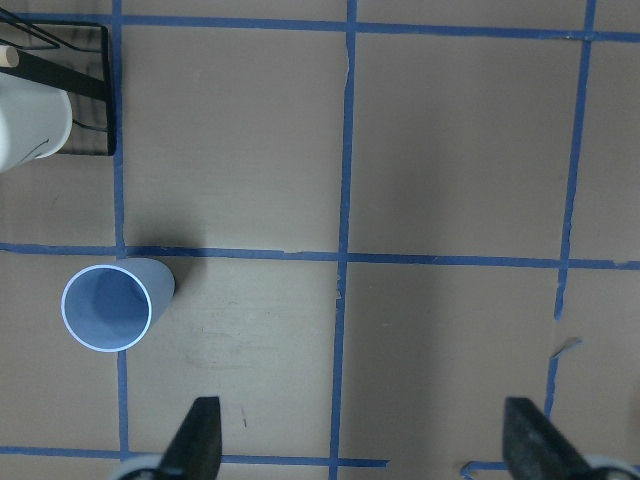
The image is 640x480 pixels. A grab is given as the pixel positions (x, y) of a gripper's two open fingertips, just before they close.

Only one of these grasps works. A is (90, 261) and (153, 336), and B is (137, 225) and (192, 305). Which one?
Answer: A

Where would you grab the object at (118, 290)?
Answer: [[93, 259], [145, 341]]

